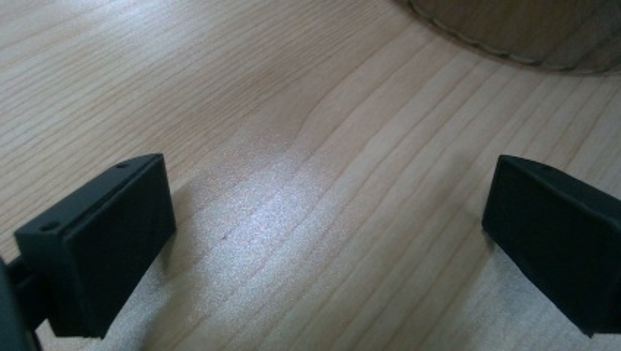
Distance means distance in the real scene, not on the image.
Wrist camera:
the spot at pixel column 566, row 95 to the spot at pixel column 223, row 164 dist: 12.6 centimetres
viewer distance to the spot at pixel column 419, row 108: 11.3 centimetres
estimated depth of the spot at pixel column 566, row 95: 11.6 centimetres
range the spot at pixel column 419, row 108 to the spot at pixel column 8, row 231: 13.6 centimetres
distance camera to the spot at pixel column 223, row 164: 10.3 centimetres
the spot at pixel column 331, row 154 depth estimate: 10.6 centimetres
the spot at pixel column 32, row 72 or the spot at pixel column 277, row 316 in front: the spot at pixel column 277, row 316
